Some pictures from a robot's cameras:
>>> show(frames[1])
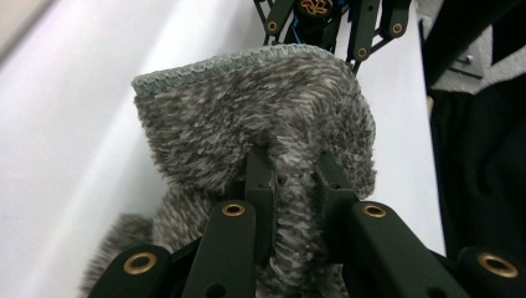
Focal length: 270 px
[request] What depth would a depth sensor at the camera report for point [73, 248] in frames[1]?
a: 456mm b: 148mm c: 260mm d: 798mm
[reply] b
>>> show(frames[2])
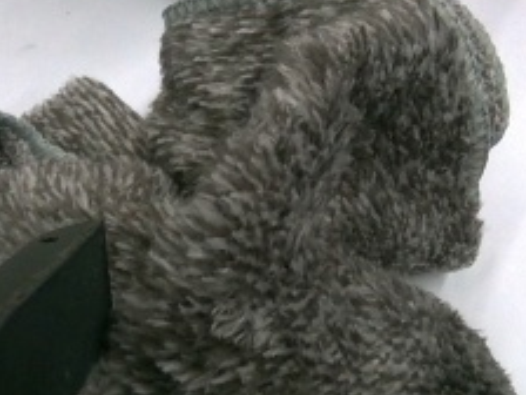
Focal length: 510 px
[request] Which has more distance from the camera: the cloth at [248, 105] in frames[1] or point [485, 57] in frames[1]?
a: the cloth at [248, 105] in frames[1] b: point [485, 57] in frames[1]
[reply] b
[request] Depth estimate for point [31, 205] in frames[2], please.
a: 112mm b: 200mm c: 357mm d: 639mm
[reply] a
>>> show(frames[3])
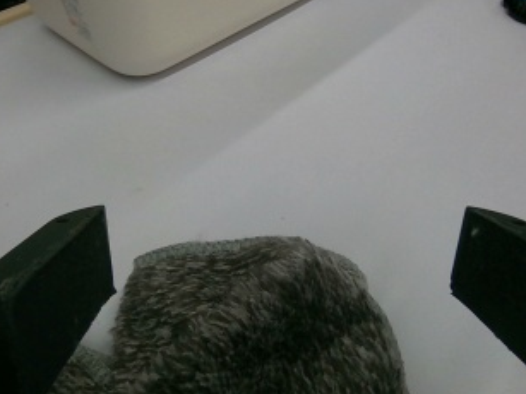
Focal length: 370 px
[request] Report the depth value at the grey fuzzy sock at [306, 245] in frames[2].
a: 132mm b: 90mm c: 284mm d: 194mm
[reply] b
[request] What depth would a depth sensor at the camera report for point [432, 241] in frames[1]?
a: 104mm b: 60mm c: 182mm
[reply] c
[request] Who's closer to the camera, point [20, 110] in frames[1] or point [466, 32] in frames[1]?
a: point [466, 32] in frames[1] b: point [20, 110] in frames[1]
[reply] b
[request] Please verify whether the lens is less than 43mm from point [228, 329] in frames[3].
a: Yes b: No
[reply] b
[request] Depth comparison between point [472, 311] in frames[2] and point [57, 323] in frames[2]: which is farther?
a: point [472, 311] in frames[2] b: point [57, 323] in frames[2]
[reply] a
